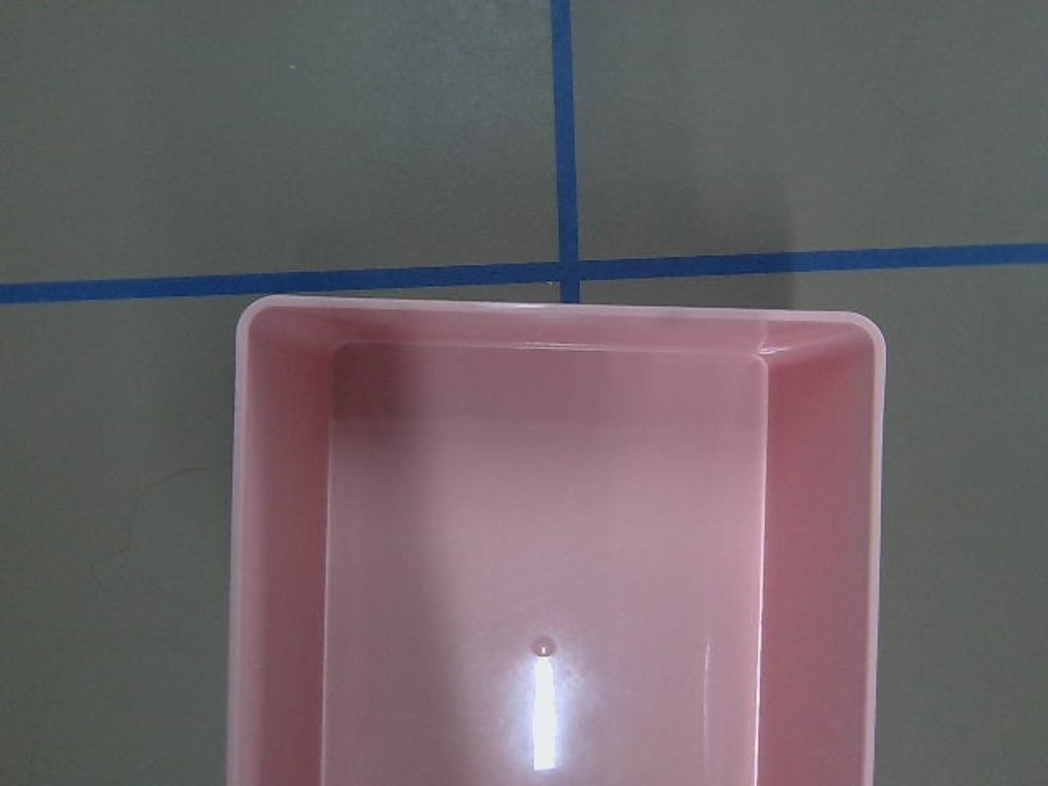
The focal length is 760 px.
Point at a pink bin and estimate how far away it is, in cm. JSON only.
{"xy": [554, 544], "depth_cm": 38.8}
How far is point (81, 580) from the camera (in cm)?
39.1
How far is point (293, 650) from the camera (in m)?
0.347
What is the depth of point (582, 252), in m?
0.390
